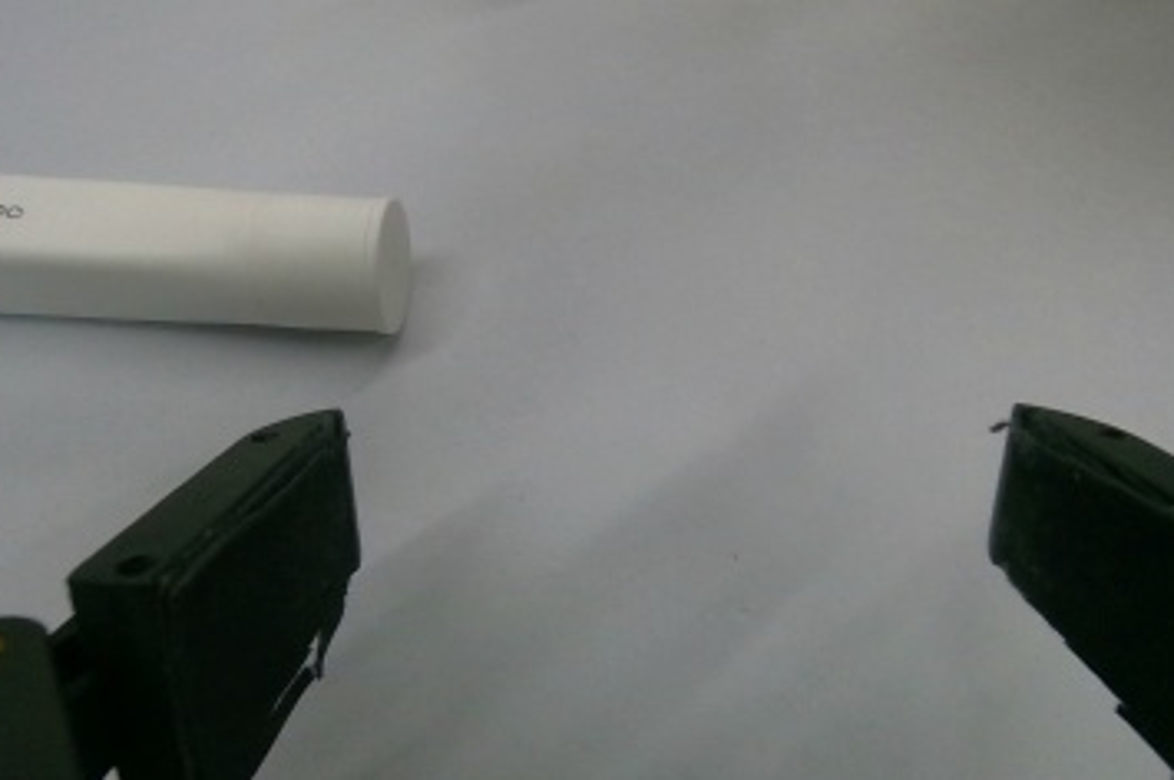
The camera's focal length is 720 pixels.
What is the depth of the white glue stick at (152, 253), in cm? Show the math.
True size ≈ 2.4 cm
Edge pixels: (149, 322), (156, 187)
Size in pixels = sqrt((156 - 149)^2 + (322 - 187)^2) = 135 px
Distance = focal length * true size / size in pixels = 720 * 2.4 / 135 = 12.8 cm
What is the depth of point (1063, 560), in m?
0.08
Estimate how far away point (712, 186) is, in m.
0.17
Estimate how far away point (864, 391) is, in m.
0.14
